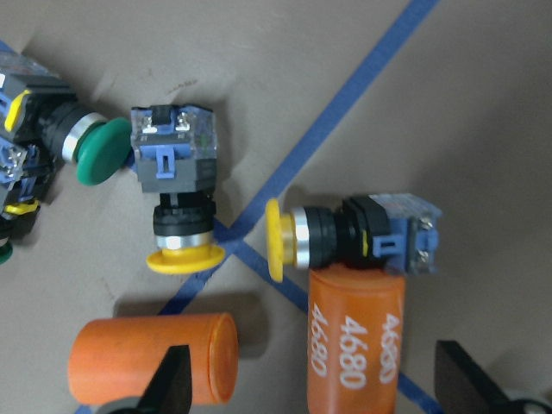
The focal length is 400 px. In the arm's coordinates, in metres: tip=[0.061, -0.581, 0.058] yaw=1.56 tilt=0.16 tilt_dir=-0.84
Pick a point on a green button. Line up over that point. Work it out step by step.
Green button: at (104, 150)
Spot straight below the gripper: (312, 318)
Gap right in the image ≈ -0.098 m
Gap up in the image ≈ 0.079 m
Image right, in the arm's axes = (cos(yaw), sin(yaw)) = (cos(1.56), sin(1.56)) = (0.011, 1.000)
Image up, in the arm's axes = (-sin(yaw), cos(yaw)) = (-1.000, 0.011)
Move = gap right × image right + gap up × image up = -0.098 × (0.011, 1.000) + 0.079 × (-1.000, 0.011) = (-0.080, -0.097) m
New position = tip + move = (0.061, -0.581) + (-0.080, -0.097) = (-0.019, -0.678) m
Distance to move = √((-0.080)² + (-0.097)²) = 0.126 m
Lined up before moving (within 0.02 m)? 0.126 ≥ 0.02, so no
